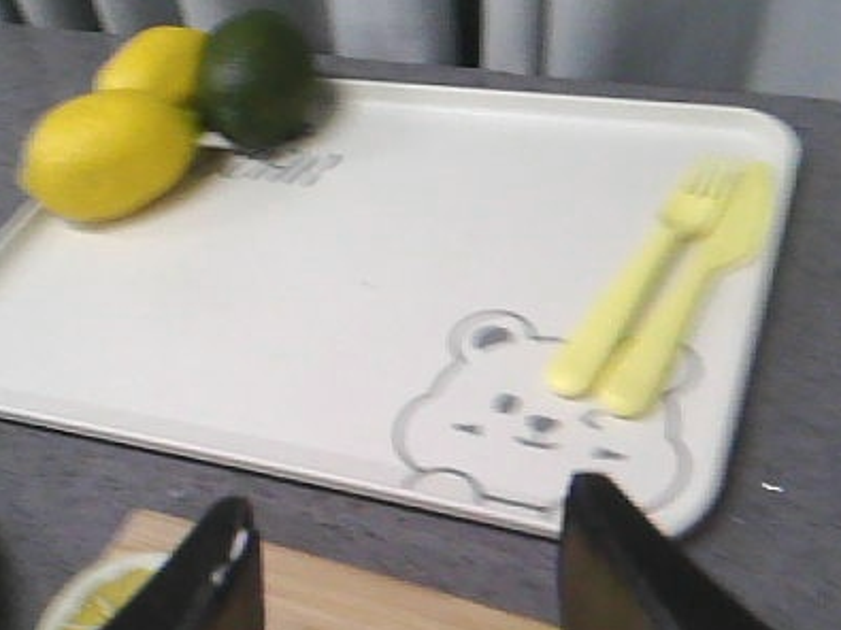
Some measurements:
1. Can you see if the tray at x=322, y=307 is left of the fingertips?
Yes
2. From this vantage point, how far off is the tray at x=322, y=307, in centimetres? Number only.
48.3
